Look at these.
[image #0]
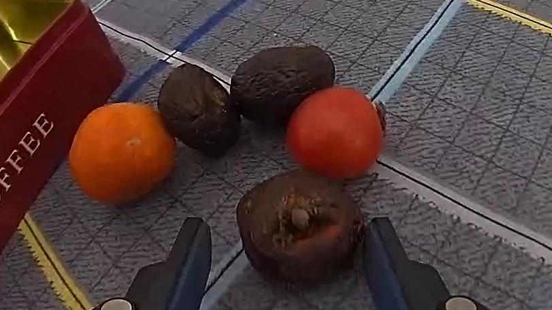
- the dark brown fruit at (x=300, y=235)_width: 0.035 m
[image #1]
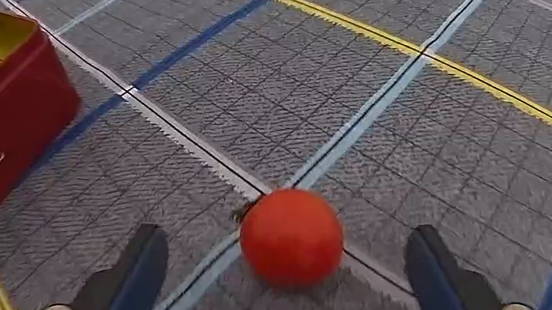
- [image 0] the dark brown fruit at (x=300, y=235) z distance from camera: 0.113 m
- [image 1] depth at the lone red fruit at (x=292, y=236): 0.116 m
